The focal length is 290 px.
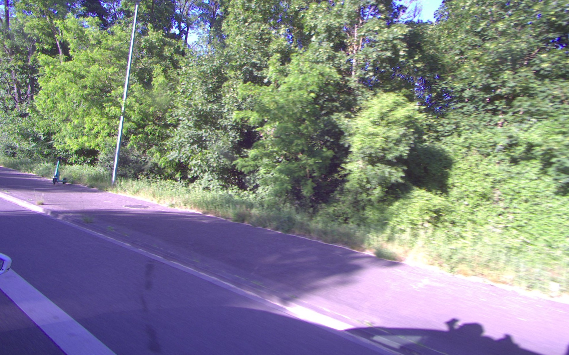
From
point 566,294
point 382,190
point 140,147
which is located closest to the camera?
point 566,294

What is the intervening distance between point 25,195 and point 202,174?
243 inches

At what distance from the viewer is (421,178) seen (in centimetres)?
996

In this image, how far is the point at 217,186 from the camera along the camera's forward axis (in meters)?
11.6

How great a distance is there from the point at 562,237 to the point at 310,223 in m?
6.18

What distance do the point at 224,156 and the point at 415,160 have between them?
7.08 meters

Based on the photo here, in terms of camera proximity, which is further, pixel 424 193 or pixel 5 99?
pixel 5 99

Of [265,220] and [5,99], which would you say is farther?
[5,99]

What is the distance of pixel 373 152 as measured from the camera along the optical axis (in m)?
7.55

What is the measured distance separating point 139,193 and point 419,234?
33.7 feet

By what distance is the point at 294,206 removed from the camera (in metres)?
9.65

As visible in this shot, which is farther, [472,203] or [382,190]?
[472,203]

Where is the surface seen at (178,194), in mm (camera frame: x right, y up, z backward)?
(-4096, -328, -11142)

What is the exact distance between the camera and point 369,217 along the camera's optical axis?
836 centimetres

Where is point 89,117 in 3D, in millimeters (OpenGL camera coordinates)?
(-10248, 3457, -15288)

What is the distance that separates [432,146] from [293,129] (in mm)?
6293

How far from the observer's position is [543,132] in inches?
306

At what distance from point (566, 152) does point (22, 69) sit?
34.1 metres

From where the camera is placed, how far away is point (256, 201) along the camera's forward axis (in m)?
10.8

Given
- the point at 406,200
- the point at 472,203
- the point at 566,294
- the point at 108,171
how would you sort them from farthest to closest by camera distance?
the point at 108,171, the point at 472,203, the point at 406,200, the point at 566,294

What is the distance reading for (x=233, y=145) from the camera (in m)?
11.7

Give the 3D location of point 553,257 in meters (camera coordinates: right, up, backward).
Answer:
(5.62, -1.46, -6.14)

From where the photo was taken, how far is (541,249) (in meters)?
6.66
